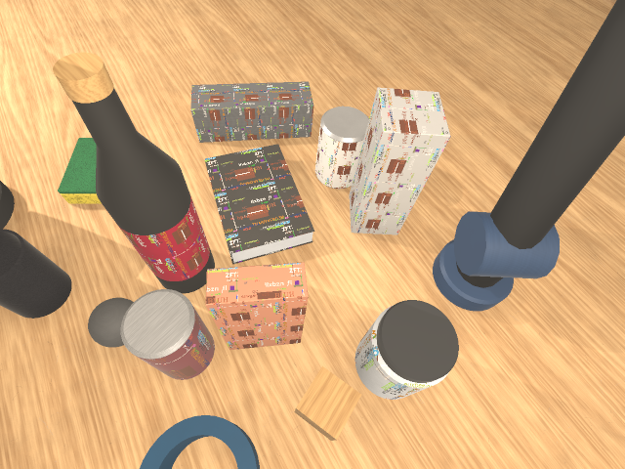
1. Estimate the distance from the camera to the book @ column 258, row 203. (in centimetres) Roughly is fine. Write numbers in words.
Fifty-one centimetres.
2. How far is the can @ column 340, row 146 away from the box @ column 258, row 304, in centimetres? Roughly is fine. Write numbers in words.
Twenty-seven centimetres.
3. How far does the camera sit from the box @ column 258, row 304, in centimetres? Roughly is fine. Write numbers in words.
Thirty-one centimetres.
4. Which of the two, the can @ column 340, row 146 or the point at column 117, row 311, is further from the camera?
The can @ column 340, row 146.
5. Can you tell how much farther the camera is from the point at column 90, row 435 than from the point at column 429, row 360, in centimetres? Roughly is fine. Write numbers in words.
Five centimetres.
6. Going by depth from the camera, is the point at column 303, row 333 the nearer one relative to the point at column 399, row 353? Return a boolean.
False
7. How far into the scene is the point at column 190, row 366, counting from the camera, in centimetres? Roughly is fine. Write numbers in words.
Thirty-seven centimetres.
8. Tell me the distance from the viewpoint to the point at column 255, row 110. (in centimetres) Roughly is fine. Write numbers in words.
Fifty-seven centimetres.
